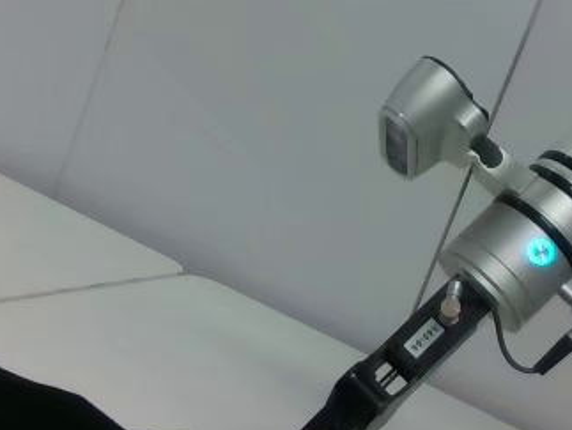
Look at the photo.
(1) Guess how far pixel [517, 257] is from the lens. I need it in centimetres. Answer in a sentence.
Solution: Seen from the camera, pixel [517, 257] lies at a depth of 56.6 cm.
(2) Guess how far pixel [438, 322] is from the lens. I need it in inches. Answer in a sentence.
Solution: Pixel [438, 322] is at a depth of 22.2 in.
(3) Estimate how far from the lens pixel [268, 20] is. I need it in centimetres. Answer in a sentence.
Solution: From the viewpoint of this photo, pixel [268, 20] is 95.5 cm away.
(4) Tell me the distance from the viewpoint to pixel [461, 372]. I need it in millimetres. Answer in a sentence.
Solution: The camera sees pixel [461, 372] at a depth of 923 mm.
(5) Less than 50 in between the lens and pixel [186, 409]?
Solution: yes
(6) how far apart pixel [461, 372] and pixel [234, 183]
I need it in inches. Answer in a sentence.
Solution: The segment joining pixel [461, 372] and pixel [234, 183] has a length of 10.1 in.
